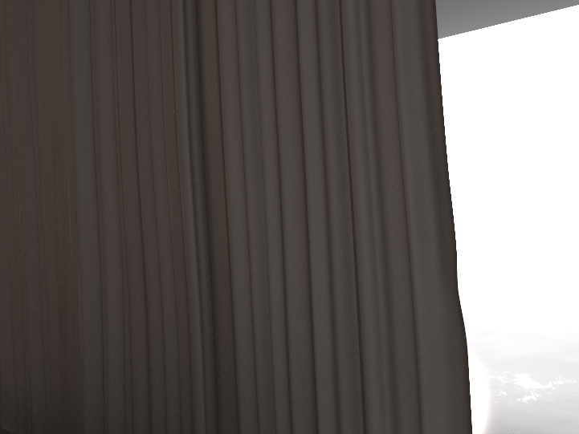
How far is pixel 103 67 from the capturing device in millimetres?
1812

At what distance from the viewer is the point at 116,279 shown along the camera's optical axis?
181cm

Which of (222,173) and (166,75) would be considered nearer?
(222,173)

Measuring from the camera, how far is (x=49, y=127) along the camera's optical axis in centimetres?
203

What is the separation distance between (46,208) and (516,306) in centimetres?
443

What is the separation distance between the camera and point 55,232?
2022 millimetres

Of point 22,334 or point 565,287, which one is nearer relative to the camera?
point 22,334

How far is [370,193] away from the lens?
1.18 metres

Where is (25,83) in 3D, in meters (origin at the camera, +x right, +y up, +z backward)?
(-0.78, 0.40, -2.13)

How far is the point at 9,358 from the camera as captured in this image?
2.28 meters

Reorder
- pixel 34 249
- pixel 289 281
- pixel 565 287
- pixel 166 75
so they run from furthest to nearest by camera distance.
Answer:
pixel 565 287 → pixel 34 249 → pixel 166 75 → pixel 289 281

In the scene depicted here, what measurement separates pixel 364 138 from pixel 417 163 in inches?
4.7

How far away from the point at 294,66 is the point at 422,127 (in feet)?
1.06

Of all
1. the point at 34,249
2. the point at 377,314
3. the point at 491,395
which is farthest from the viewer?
the point at 491,395

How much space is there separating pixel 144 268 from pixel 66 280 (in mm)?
392

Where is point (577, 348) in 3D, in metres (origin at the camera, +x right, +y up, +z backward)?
(1.61, -0.73, -3.93)

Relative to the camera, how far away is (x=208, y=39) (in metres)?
1.50

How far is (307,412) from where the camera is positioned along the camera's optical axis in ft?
4.29

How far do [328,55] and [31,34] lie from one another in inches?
47.3

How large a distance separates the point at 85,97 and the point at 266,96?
0.75 m

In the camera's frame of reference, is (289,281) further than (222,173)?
No

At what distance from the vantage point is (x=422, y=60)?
1084 mm

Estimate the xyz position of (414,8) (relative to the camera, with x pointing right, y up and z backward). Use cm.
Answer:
(19, 32, -109)
